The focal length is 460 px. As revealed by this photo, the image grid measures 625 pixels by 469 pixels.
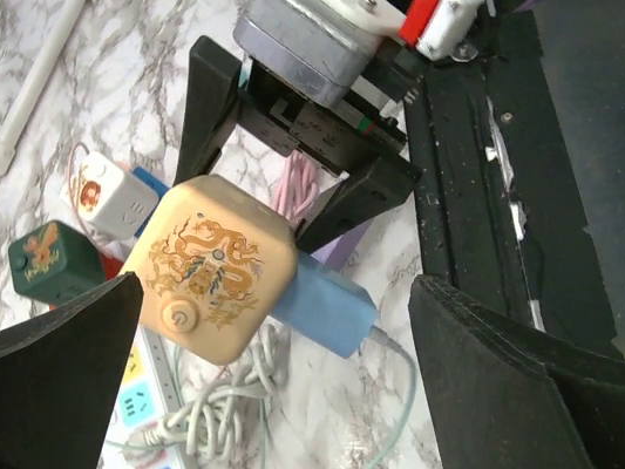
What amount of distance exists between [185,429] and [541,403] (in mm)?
394

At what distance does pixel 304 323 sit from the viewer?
193 millimetres

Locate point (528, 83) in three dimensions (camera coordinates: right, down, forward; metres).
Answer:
(0.230, -0.161, 0.493)

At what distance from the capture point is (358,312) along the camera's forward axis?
0.19m

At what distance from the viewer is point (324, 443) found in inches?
16.67

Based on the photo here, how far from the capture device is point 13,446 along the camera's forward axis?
3.14 inches

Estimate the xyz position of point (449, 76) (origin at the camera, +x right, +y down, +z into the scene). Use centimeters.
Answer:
(15.5, -17.9, 52.2)

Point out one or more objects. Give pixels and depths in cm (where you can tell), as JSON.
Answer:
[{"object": "tangled white cable", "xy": [223, 395]}, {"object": "socket", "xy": [328, 305], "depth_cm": 19.1}]

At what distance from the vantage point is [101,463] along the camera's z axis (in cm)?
45.9

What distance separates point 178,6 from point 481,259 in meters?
0.56

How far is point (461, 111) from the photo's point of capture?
0.50 m

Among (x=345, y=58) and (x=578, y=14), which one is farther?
(x=578, y=14)

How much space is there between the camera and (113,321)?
0.13 m

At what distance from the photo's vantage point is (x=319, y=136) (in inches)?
8.76

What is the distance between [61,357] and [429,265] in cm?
40.2

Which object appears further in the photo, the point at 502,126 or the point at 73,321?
the point at 502,126

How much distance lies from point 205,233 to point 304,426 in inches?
12.78

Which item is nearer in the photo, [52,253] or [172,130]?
[52,253]
